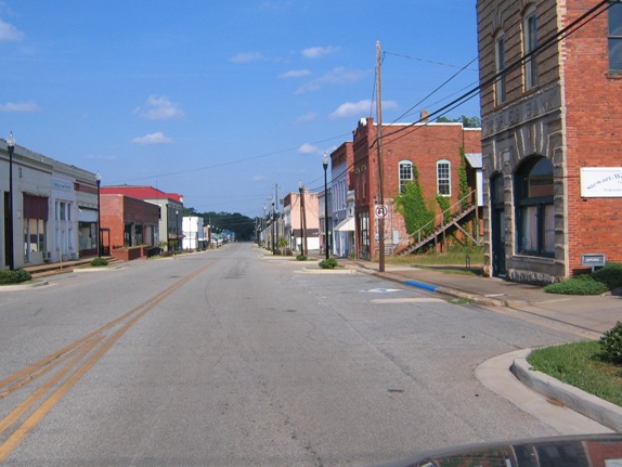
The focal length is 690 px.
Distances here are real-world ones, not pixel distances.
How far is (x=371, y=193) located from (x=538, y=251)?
2466 centimetres

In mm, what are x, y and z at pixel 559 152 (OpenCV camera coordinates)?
(6476, -2117, 17904)

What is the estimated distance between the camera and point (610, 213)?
17.8 metres

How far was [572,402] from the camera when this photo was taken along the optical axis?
6.93m

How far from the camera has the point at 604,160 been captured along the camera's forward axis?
1777 centimetres

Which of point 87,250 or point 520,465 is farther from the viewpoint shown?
point 87,250

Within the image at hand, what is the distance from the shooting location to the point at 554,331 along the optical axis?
12.2 metres

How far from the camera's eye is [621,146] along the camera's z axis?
17.8m

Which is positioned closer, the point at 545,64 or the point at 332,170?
the point at 545,64

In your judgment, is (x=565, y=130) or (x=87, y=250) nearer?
(x=565, y=130)

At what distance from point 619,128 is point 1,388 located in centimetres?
1572

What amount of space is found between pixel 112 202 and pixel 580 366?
6858cm

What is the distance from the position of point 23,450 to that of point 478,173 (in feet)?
125

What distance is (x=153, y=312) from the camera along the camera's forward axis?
16168 mm

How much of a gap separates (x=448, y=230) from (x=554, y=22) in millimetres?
26194

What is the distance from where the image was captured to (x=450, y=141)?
44315mm

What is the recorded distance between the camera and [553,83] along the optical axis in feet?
59.6

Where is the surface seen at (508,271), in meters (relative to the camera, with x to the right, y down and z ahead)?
(6.35, 1.22, 22.13)

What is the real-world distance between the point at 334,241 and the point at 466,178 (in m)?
22.7

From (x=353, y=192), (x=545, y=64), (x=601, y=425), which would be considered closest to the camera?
(x=601, y=425)

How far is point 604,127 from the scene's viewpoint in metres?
17.7

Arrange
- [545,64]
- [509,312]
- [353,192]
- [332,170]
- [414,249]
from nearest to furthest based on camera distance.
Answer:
[509,312], [545,64], [414,249], [353,192], [332,170]

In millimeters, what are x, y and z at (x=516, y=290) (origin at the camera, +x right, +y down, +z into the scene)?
(5627, 1572, 18904)
